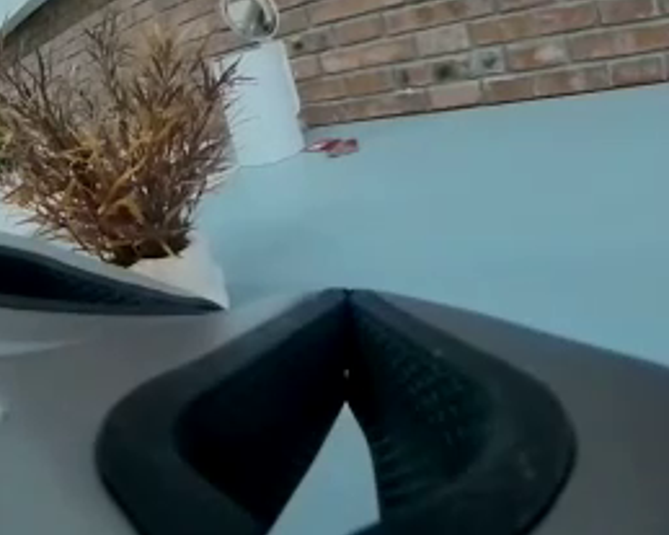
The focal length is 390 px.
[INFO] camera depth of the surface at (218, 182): 69 cm
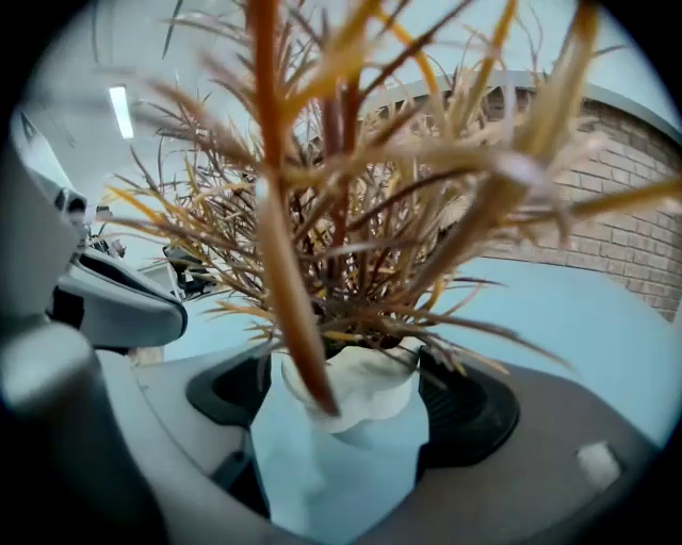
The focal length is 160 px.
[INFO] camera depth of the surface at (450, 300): 25 cm
